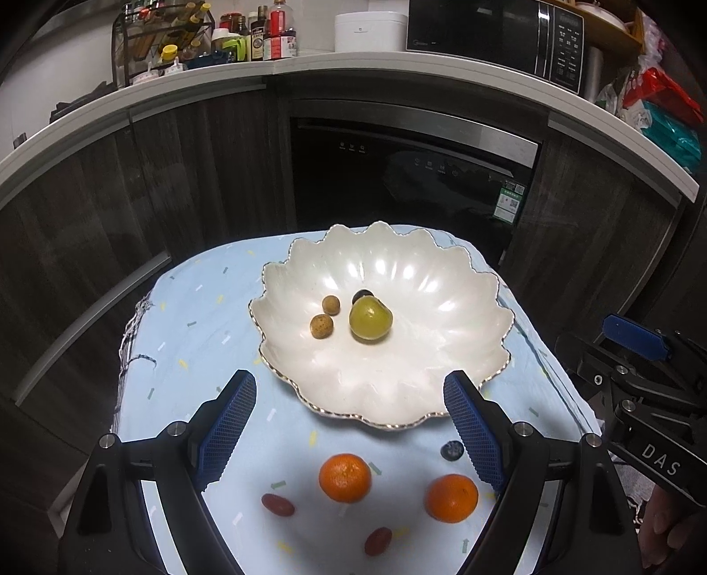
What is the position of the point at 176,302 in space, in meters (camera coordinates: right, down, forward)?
(-0.262, 0.020, 0.344)

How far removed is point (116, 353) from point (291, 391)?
549mm

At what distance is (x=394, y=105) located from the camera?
0.460 meters

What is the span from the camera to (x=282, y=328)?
0.292 meters

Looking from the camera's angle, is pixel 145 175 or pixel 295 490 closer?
pixel 295 490

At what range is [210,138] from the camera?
0.495 metres

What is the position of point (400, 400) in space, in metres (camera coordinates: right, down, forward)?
(0.047, 0.111, 0.252)

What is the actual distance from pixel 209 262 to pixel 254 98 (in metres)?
0.445

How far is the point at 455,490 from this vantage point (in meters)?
0.164

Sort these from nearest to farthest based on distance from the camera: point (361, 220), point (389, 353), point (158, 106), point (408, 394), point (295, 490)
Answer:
1. point (295, 490)
2. point (408, 394)
3. point (389, 353)
4. point (158, 106)
5. point (361, 220)

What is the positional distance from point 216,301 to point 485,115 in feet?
1.774

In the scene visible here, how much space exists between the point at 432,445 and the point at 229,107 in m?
0.733

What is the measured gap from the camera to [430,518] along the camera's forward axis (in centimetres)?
17.0

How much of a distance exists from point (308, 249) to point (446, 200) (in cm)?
33.1

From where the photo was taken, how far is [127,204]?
1.293ft

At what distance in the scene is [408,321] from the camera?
13.20 inches

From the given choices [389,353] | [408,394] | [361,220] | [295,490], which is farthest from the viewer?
[361,220]

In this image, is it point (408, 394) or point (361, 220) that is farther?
point (361, 220)

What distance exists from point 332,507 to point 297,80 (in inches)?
31.23

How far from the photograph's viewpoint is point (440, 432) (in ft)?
0.774

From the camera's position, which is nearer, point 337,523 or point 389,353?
point 337,523

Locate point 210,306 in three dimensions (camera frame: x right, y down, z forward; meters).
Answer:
(-0.199, 0.025, 0.345)

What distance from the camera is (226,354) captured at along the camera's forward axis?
0.960ft
